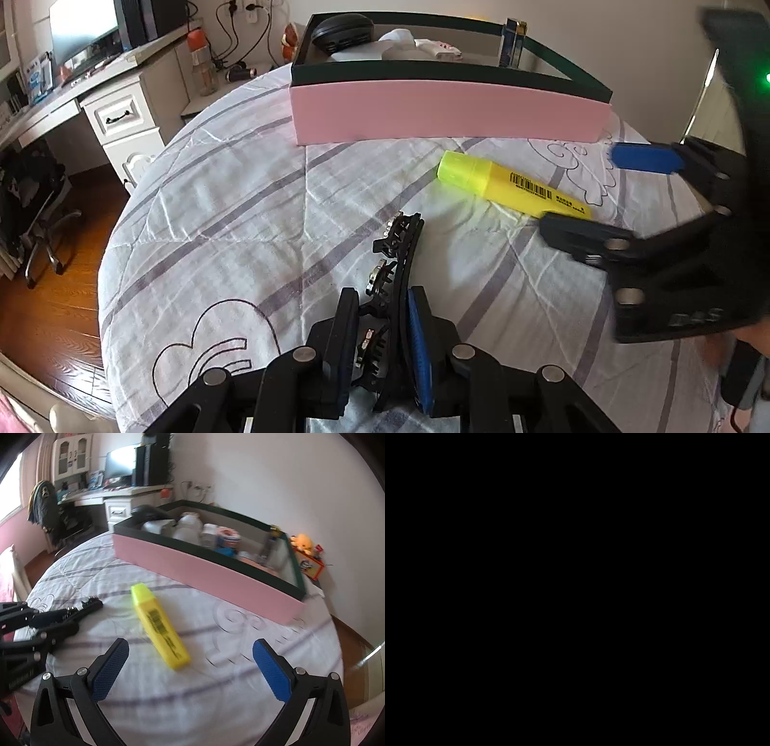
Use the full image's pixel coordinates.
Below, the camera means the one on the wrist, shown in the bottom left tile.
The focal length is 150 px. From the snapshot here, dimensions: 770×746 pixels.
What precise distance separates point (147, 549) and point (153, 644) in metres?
0.122

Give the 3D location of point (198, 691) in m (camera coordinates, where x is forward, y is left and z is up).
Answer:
(0.110, -0.007, -0.080)

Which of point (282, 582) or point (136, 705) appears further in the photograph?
point (282, 582)

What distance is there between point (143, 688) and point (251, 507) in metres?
1.289

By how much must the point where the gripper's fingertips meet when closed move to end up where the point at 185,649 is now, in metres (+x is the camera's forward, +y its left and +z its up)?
(0.008, 0.005, -0.012)

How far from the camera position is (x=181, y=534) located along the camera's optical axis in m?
0.211

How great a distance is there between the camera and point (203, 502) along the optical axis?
1.091 m

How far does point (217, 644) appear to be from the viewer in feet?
0.469

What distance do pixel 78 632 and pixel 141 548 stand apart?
0.134 meters

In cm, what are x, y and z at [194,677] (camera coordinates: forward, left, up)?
(11.9, -0.5, -7.0)

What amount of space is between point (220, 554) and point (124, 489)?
103.9 centimetres

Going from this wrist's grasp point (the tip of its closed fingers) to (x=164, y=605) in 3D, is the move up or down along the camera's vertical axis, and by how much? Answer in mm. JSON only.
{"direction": "up", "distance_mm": 27}

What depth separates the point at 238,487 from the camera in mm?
891

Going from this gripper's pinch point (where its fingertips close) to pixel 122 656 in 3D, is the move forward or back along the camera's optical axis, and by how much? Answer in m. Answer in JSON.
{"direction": "back", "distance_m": 0.035}

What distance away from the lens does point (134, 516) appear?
0.683ft

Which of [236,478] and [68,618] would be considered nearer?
[68,618]

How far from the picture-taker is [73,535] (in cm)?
123.5

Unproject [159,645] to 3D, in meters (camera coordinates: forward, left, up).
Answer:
(0.125, 0.026, -0.042)

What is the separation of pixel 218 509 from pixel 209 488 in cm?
97.4

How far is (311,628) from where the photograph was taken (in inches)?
6.49

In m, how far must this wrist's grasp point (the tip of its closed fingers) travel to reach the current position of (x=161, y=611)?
0.042

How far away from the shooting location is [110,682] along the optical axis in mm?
73

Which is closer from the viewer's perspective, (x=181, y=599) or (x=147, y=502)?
(x=181, y=599)

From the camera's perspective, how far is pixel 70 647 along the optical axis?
0.371 ft

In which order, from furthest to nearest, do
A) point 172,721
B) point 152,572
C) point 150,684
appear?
point 152,572 > point 150,684 > point 172,721

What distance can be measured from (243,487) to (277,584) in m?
1.172

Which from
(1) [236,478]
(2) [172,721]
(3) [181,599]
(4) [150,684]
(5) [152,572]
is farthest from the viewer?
(1) [236,478]
